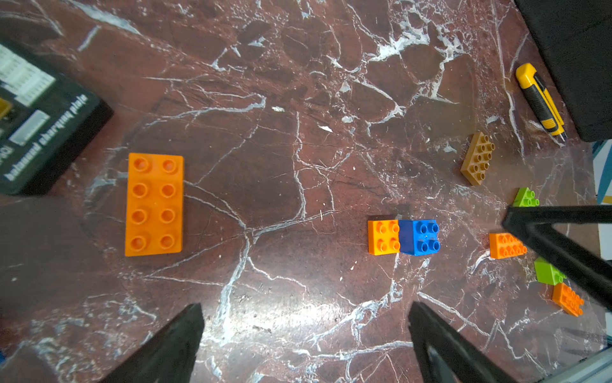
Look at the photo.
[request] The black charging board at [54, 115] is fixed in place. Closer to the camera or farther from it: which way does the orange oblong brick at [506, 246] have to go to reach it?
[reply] closer
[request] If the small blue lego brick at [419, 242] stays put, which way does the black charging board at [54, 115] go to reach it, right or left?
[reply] right
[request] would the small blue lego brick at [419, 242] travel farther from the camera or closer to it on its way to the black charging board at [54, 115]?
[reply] closer
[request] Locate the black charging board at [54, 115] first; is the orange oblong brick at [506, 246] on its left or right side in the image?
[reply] right
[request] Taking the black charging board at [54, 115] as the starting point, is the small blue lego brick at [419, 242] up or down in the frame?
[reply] down
